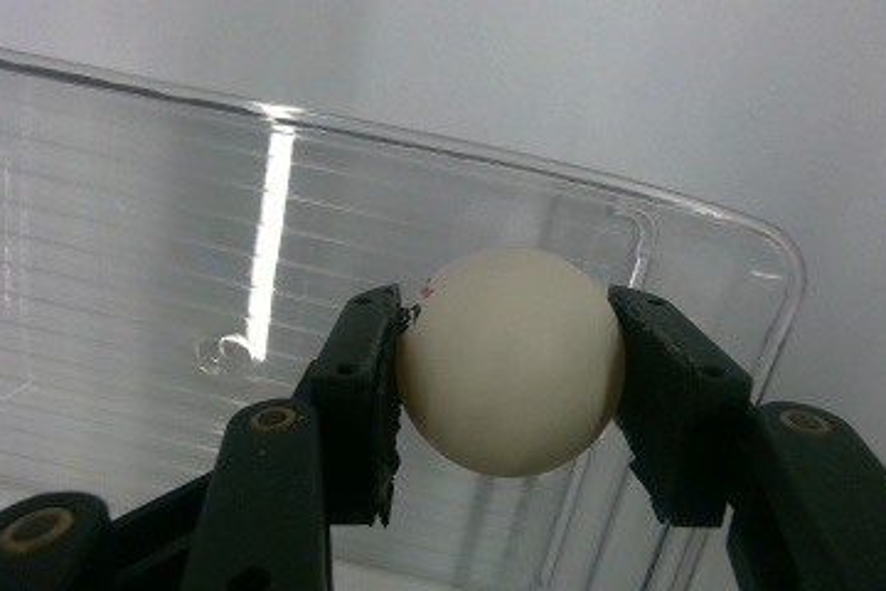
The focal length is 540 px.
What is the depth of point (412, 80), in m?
0.160
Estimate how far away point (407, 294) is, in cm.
17.6
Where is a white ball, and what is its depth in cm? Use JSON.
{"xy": [510, 363], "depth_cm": 7.4}
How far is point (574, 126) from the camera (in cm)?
16.0
